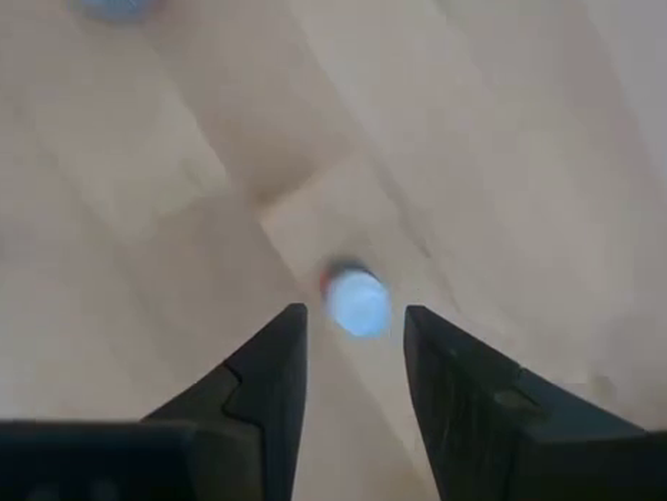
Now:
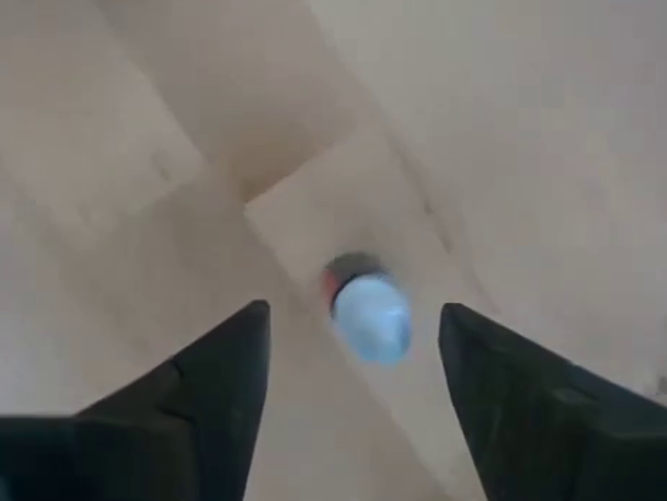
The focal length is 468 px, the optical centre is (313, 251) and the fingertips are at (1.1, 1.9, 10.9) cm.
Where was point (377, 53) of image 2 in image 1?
[368, 95]
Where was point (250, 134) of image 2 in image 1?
[264, 153]
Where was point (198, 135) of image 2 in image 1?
[221, 148]
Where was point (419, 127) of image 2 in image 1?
[400, 155]
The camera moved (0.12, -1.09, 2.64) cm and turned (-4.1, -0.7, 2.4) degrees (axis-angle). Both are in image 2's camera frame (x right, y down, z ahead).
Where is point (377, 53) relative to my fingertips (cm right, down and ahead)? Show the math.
Same point in image 1: (368, 95)
Lens distortion: small
With the camera's turn undone = (368, 95) rotated by (4.1, 0.7, -2.4) degrees = (368, 54)
Parallax in x = 368 - 377 = -9 px, too small to triangulate
Depth by eye ≈ 12.2 cm
Right of the camera = (x - centre x) * depth / focal length = (377 - 313) * 12.2 / 468 = 1.7 cm
Down from the camera = (y - centre y) * depth / focal length = (53 - 251) * 12.2 / 468 = -5.2 cm
From the fingertips = (right, down, depth) - fingertips = (1.7, -5.2, 12.2) - (1.1, 1.9, 10.9) = (0.6, -7.1, 1.3) cm
Between the fingers? no
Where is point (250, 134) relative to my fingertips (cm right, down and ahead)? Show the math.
Same point in image 1: (264, 153)
Lens distortion: small
With the camera's turn undone = (264, 153) rotated by (4.1, 0.7, -2.4) degrees = (264, 120)
Parallax in x = 264 - 250 = 14 px
Pixels from centre = 264 - 313 = -49 px
Depth = (focal length * move right - pixels from centre * move ahead) / parallax = (468 * 0.12 - (-49) * 2.64) / 14 = (56.16 - (-129.36)) / 14 = 185.52 / 14 = 13.3 cm
Right of the camera = (x - centre x) * depth / focal length = (250 - 313) * 13.3 / 468 = -1.8 cm
Down from the camera = (y - centre y) * depth / focal length = (134 - 251) * 13.3 / 468 = -3.3 cm
From the fingertips = (right, down, depth) - fingertips = (-1.8, -3.3, 13.3) - (1.1, 1.9, 10.9) = (-2.9, -5.2, 2.4) cm
Between the fingers? no
